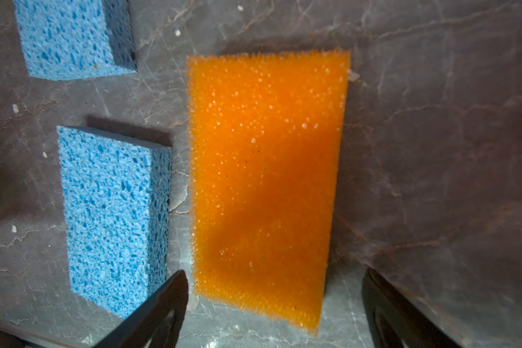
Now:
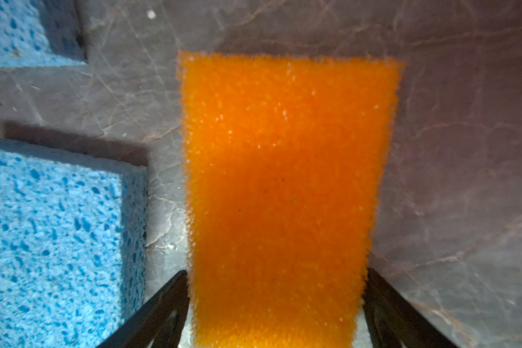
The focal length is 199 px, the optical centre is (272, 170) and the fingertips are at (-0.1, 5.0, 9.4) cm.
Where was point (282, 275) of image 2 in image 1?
[260, 234]
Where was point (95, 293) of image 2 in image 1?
[131, 240]
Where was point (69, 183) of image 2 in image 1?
[120, 155]
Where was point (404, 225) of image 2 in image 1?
[382, 205]
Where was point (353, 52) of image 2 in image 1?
[327, 47]
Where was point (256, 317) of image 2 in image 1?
[240, 269]
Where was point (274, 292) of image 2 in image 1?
[254, 248]
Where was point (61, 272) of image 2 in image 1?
[112, 222]
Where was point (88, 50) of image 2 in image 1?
[137, 62]
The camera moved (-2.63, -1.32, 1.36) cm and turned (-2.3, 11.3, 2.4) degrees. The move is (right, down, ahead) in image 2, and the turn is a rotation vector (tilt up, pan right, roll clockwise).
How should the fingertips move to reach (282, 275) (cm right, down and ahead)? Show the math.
Same point in image 1: (260, 234)
Lens distortion: small
Without the rotation = (260, 234) rotated by (2.3, -11.3, -2.4) degrees = (223, 228)
Disparity in x = 223 - 282 = -59 px
Pixels from centre = 223 - 272 = -49 px
Depth = (focal length * move right - pixels from centre * move ahead) / disparity = (199 * (-2.63) - (-49) * 1.36) / (-59) = (-523.37 - (-66.64)) / (-59) = -456.73 / (-59) = 7.7 cm
Right of the camera: about 0.4 cm
Down from the camera: about 3.9 cm
From the fingertips = (right, down, depth) - fingertips = (0.4, 3.9, 7.7) - (-0.1, 5.0, 9.4) = (0.5, -1.1, -1.7) cm
Between the fingers? no
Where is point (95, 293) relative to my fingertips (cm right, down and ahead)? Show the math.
Same point in image 1: (131, 240)
Lens distortion: small
Without the rotation = (131, 240) rotated by (2.3, -11.3, -2.4) degrees = (68, 251)
Disparity in y = 251 - 293 = -42 px
Pixels from centre = 251 - 170 = 81 px
Depth = (focal length * move down - pixels from centre * move ahead) / disparity = (199 * (-1.32) - 81 * 1.36) / (-42) = (-262.68 - 110.16) / (-42) = -372.84 / (-42) = 8.9 cm
Right of the camera: about -8.0 cm
Down from the camera: about 5.2 cm
From the fingertips = (right, down, depth) - fingertips = (-8.0, 5.2, 8.9) - (-0.1, 5.0, 9.4) = (-7.9, 0.2, -0.5) cm
Between the fingers? no
